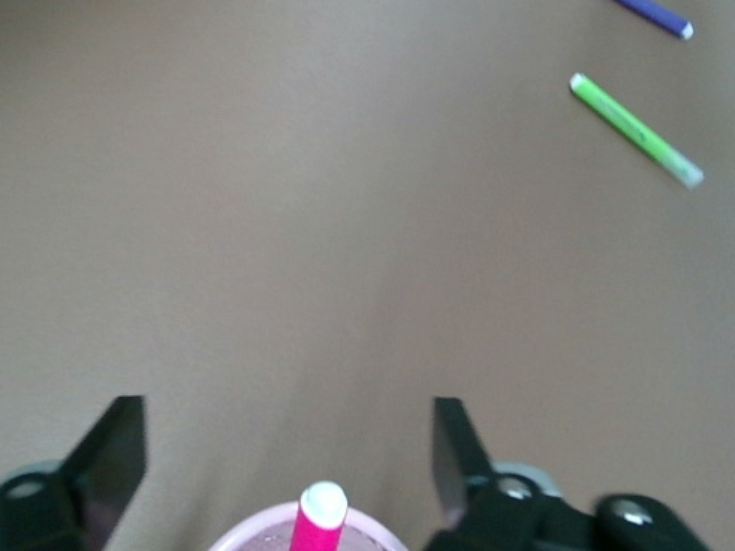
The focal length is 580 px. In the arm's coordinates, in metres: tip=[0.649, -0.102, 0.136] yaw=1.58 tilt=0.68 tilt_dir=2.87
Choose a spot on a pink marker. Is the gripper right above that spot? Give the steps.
Pink marker: at (324, 505)
Going straight down, the gripper lands at: (244, 477)
Gap right in the image ≈ 0.016 m
Gap up in the image ≈ -0.019 m
Image right, in the arm's axes = (cos(yaw), sin(yaw)) = (cos(1.58), sin(1.58)) = (-0.009, 1.000)
Image up, in the arm's axes = (-sin(yaw), cos(yaw)) = (-1.000, -0.009)
Move = gap right · image right + gap up · image up = 0.016 · (-0.009, 1.000) + (-0.019) · (-1.000, -0.009) = (0.019, 0.016) m
New position = tip + move = (0.649, -0.102) + (0.019, 0.016) = (0.668, -0.086) m
Distance to move = √(0.019² + 0.016²) = 0.025 m
Lined up (within 0.02 m)? 0.025 ≥ 0.02, so no
